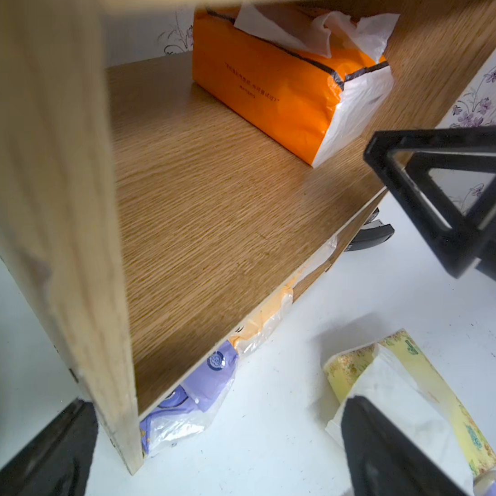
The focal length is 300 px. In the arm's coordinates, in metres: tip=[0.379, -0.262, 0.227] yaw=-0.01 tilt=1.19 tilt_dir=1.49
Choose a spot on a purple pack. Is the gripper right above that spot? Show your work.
Purple pack: at (206, 381)
Spot straight below the gripper: (173, 480)
Gap right in the picture ≈ 0.014 m
Gap up in the picture ≈ 0.054 m
Picture right, in the arm's axes = (cos(yaw), sin(yaw)) = (cos(-0.01), sin(-0.01)) = (1.000, -0.010)
Picture up, in the arm's axes = (-sin(yaw), cos(yaw)) = (0.010, 1.000)
Move = gap right × picture right + gap up × picture up = 0.014 × (1.000, -0.010) + 0.054 × (0.010, 1.000) = (0.015, 0.054) m
Goal = tip + move = (0.379, -0.262) + (0.015, 0.054) = (0.394, -0.208) m
Distance to move = √(0.015² + 0.054²) = 0.056 m
Lined up (within 0.02 m)? 0.056 ≥ 0.02, so no
